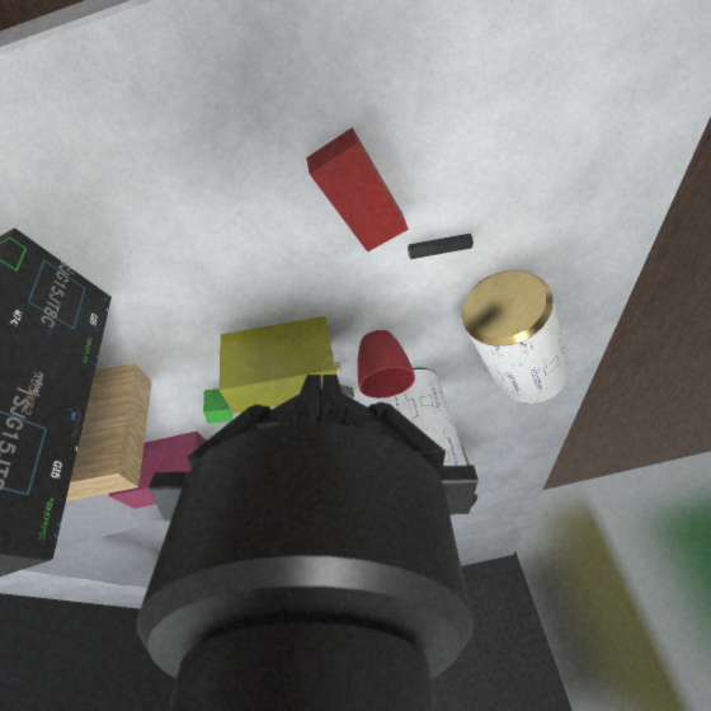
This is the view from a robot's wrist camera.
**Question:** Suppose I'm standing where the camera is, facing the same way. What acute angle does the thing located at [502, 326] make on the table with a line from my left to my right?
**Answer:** 61 degrees

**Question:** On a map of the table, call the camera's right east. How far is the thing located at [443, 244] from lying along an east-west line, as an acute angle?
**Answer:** 5 degrees

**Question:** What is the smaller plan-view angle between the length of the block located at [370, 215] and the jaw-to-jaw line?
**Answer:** 60 degrees

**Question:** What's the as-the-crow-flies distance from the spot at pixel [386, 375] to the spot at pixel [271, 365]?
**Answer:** 11.2 cm

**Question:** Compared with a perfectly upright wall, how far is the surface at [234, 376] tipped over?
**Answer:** 0 degrees

